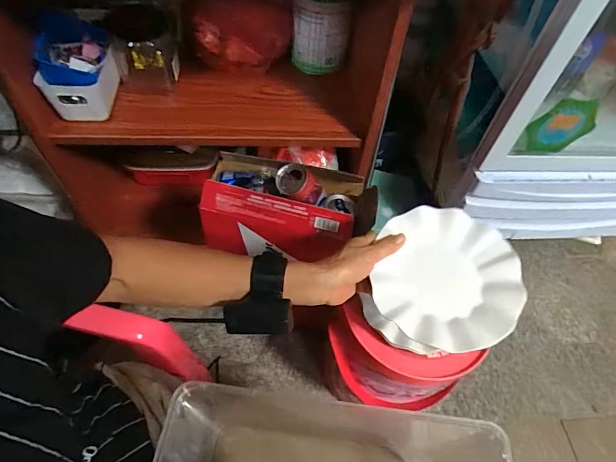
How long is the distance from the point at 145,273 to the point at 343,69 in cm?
64.1

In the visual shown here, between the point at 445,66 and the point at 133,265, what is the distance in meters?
0.94

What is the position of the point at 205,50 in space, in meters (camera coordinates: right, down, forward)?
(-0.207, -0.364, 0.799)

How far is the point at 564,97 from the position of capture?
75.2 cm

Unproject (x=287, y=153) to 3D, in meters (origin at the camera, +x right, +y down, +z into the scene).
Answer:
(-0.040, -0.150, 0.761)

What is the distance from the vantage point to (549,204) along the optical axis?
970 millimetres

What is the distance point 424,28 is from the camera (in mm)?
1061

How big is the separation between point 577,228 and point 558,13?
639mm

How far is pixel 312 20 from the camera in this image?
762 mm

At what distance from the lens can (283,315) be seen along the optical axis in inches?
15.20

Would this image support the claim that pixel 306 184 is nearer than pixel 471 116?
Yes

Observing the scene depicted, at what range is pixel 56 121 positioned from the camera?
2.180 ft

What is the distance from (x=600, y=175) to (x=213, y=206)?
0.90 metres

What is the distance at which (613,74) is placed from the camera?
0.92 meters

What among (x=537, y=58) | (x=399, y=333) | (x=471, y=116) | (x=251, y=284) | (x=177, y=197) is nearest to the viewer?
(x=251, y=284)

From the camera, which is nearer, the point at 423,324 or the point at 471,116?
the point at 423,324

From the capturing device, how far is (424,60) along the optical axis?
1.12 m

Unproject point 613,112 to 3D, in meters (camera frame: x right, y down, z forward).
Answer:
(0.719, -0.279, 0.910)

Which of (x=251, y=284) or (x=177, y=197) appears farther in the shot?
(x=177, y=197)

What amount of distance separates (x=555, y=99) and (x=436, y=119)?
13.92 inches

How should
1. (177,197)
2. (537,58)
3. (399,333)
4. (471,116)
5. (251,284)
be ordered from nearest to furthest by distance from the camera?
1. (251,284)
2. (399,333)
3. (537,58)
4. (471,116)
5. (177,197)

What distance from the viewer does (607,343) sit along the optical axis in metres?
1.01

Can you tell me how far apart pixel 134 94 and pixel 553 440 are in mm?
1166
